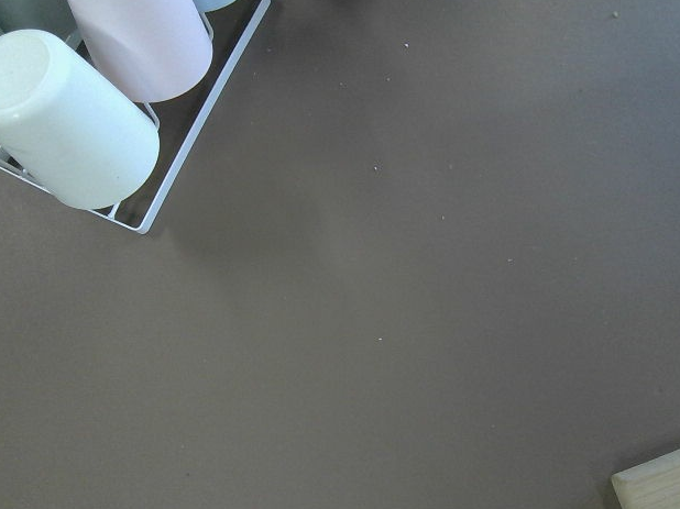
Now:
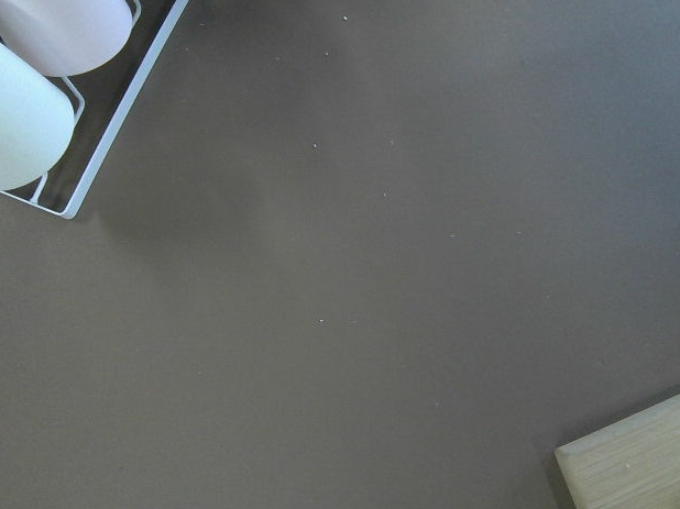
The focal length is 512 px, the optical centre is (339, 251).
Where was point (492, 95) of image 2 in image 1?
[550, 121]
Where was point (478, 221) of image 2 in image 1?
[535, 245]
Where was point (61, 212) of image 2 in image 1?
[136, 228]
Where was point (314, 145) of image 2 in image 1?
[375, 168]
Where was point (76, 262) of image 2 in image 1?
[148, 275]
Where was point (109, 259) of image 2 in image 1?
[179, 274]
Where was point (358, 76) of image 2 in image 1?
[418, 101]
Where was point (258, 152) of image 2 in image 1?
[321, 173]
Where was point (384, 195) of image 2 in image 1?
[443, 217]
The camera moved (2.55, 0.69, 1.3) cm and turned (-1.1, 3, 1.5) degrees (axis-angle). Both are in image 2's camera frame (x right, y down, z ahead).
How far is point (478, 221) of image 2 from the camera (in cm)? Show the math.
In image 1: (535, 245)
Lens distortion: small
Without the rotation = (535, 245) rotated by (1.1, -3, -1.5) degrees = (505, 231)
Disparity in x = 505 − 478 = 27 px
Pixels from centre = 505 − 339 = 166 px
Depth = (focal length × move right − pixels from centre × move ahead) / disparity = (512 × 2.55 − 166 × 1.3) / 27 = (1305.6 − 215.8) / 27 = 1089.8 / 27 = 40.4 cm
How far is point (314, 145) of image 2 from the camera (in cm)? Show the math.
In image 1: (375, 168)
Lens distortion: small
Without the rotation = (375, 168) rotated by (1.1, -3, -1.5) degrees = (346, 158)
Disparity in x = 346 − 314 = 32 px
Pixels from centre = 346 − 339 = 7 px
Depth = (focal length × move right − pixels from centre × move ahead) / disparity = (512 × 2.55 − 7 × 1.3) / 32 = (1305.6 − 9.1) / 32 = 1296.5 / 32 = 40.5 cm
